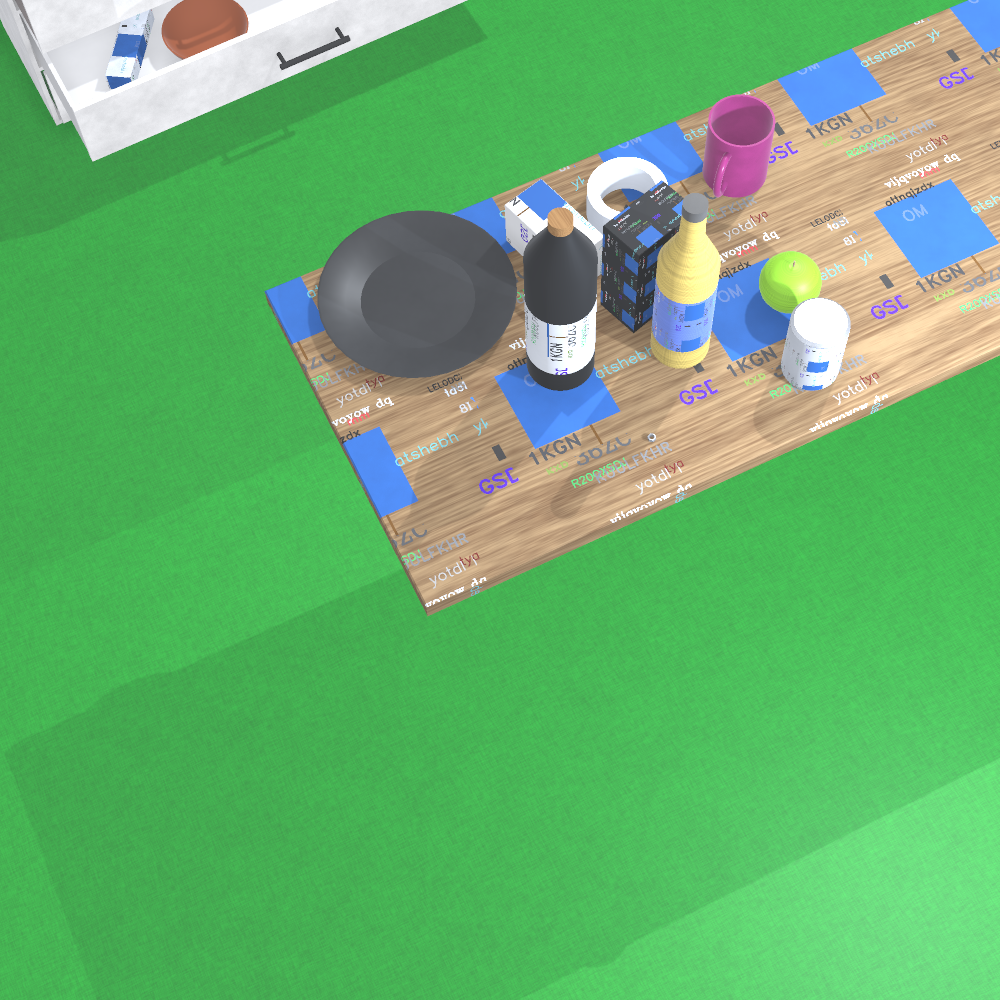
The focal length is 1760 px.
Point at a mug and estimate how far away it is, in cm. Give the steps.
Position in the image: (738, 161)
Endpoints: (733, 196), (744, 95)
Apparent size = sqrt((744 - 733)^2 + (196 - 95)^2) = 102 px
Actual size ≈ 13.4 cm
Depth = focal length * actual size / apparent size = 1760 * 13.4 / 102 = 231.2 cm
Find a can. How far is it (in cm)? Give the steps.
Position in the image: (815, 343)
Endpoints: (803, 389), (826, 298)
Apparent size = sqrt((826 - 803)^2 + (389 - 298)^2) = 94 px
Actual size ≈ 12.3 cm
Depth = focal length * actual size / apparent size = 1760 * 12.3 / 94 = 230.3 cm
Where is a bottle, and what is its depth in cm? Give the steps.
Position in the image: (560, 303)
Endpoints: (524, 299), (596, 299)
Apparent size = 596 - 524 = 72 px
Actual size ≈ 8.6 cm
Depth = focal length * actual size / apparent size = 1760 * 8.6 / 72 = 210.2 cm
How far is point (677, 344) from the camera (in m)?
2.218
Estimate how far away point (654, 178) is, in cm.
234.8
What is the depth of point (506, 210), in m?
2.302
